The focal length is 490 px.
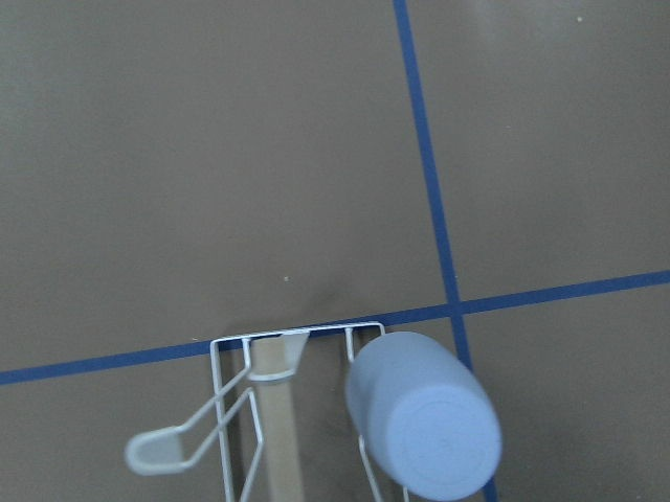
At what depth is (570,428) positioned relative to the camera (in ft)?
1.237

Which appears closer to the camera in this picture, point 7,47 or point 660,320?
point 660,320

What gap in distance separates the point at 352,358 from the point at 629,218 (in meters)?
0.246

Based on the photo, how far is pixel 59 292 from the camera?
1.295 feet

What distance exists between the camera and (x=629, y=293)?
38.1cm

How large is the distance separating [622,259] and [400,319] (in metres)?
0.181

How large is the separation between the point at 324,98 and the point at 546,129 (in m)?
0.181

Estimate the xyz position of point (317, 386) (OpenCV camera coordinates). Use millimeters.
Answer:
(-14, 106, 384)

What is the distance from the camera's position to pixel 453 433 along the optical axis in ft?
0.619

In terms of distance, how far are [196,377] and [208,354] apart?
0.021 m

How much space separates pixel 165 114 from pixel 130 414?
24.5 cm

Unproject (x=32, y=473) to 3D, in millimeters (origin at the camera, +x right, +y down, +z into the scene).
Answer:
(-244, 178, 390)

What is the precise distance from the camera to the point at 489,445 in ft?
0.612

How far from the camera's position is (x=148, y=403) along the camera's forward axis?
389 mm

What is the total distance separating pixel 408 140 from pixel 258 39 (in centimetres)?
14.9

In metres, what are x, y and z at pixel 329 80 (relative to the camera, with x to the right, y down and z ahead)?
(-0.005, -0.141, 0.395)

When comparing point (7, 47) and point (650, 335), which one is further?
point (7, 47)

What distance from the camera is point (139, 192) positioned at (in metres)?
0.396

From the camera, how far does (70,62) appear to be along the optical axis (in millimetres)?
402

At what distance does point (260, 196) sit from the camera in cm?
39.3
